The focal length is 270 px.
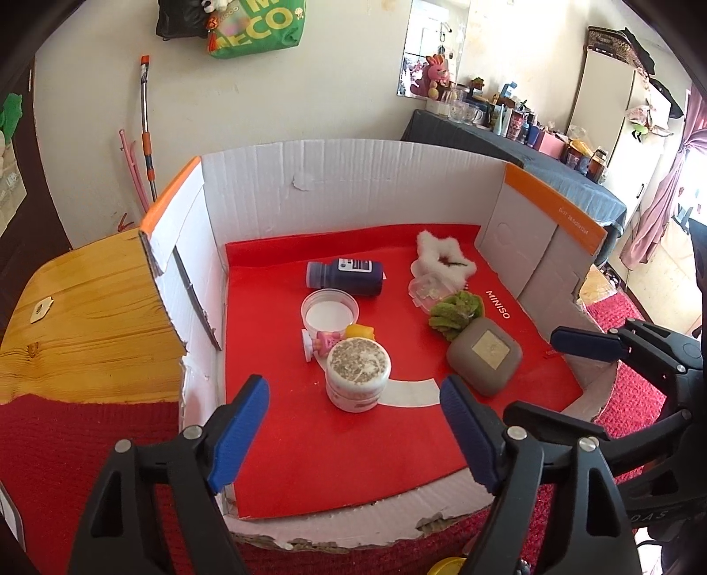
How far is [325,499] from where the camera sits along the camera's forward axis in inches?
4.43

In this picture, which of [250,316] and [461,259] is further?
[461,259]

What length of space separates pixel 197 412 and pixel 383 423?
10.4 centimetres

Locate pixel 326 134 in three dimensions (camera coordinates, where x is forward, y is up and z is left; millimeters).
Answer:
(1011, 757, 123)

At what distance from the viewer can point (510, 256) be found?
0.24 metres

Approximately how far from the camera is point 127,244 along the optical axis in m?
0.26

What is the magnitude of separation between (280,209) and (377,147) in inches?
3.69

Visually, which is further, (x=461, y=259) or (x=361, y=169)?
(x=461, y=259)

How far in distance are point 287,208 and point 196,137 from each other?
1.05 m

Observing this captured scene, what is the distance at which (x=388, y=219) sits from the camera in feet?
0.78

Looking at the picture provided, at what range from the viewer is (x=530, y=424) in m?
0.10

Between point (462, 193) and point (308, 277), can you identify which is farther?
point (462, 193)

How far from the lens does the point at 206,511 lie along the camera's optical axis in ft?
0.14

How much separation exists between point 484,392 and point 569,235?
147 mm

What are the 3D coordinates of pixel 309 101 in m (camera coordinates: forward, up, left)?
(0.870, 0.845, 0.187)

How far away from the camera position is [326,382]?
14.9cm

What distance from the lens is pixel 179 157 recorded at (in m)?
0.85

